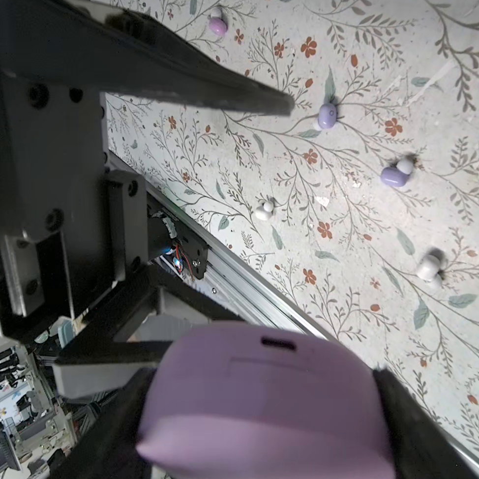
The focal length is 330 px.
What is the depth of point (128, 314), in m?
0.135
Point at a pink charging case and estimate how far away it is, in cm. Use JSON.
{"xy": [261, 424], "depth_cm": 6.5}
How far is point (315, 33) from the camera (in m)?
0.298
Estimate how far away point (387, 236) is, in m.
0.304
